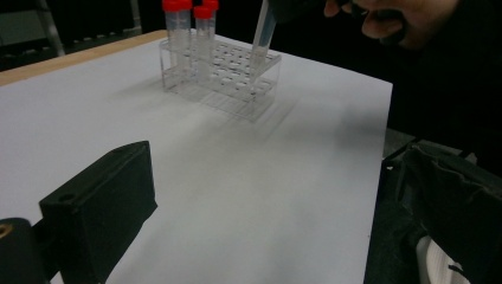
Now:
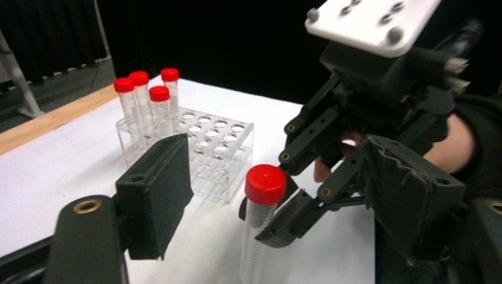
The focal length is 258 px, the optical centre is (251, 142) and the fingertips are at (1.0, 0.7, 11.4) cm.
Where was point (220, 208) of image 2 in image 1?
[244, 126]
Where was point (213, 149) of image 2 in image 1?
[244, 68]
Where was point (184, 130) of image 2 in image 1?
[218, 55]
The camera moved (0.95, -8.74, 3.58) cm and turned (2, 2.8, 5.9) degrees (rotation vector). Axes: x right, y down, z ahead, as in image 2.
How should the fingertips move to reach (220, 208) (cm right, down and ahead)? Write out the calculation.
Same point in image 1: (244, 126)
Lens distortion: small
With the camera's turn undone = (244, 126) rotated by (-2, -2.8, -5.9) degrees = (230, 136)
Shift in y = 136 - 208 = -72 px
Pixels from centre = 136 - 142 = -6 px
Depth = (focal length * move down - pixels from centre * move ahead) / shift = (258 * (-8.74) - (-6) * 3.58) / (-72) = (-2254.92 - (-21.48)) / (-72) = -2233.44 / (-72) = 31.0 cm
Right of the camera = (x - centre x) * depth / focal length = (220 - 251) * 31.0 / 258 = -3.7 cm
Down from the camera = (y - centre y) * depth / focal length = (208 - 142) * 31.0 / 258 = 7.9 cm
From the fingertips = (right, down, depth) - fingertips = (-3.7, 7.9, 31.0) - (1.0, 0.7, 11.4) = (-4.7, 7.2, 19.6) cm
Would closing now pinch that exact spot? no
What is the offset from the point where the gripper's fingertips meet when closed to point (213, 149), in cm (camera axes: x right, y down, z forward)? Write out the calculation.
Same point in image 1: (244, 68)
Lens distortion: small
With the camera's turn undone = (244, 68) rotated by (-2, -2.8, -5.9) degrees = (224, 79)
Shift in y = 79 - 149 = -70 px
Pixels from centre = 79 - 142 = -63 px
Depth = (focal length * move down - pixels from centre * move ahead) / shift = (258 * (-8.74) - (-63) * 3.58) / (-70) = (-2254.92 - (-225.54)) / (-70) = -2029.38 / (-70) = 29.0 cm
Right of the camera = (x - centre x) * depth / focal length = (213 - 251) * 29.0 / 258 = -4.3 cm
Down from the camera = (y - centre y) * depth / focal length = (149 - 142) * 29.0 / 258 = 0.8 cm
From the fingertips = (right, down, depth) - fingertips = (-4.3, 0.8, 29.0) - (1.0, 0.7, 11.4) = (-5.3, 0.1, 17.6) cm
Would closing now pinch that exact spot? no
